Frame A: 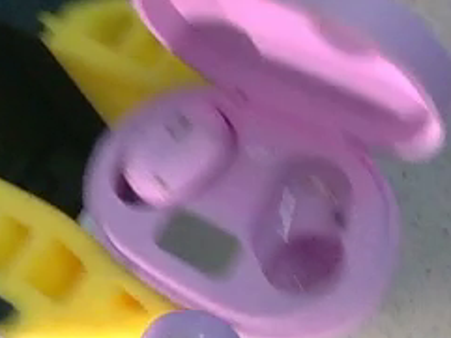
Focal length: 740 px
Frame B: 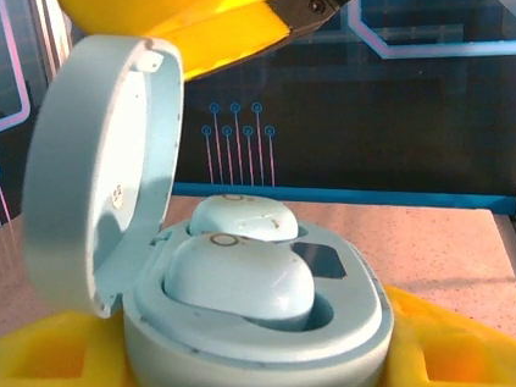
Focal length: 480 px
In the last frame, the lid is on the left.
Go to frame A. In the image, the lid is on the right.
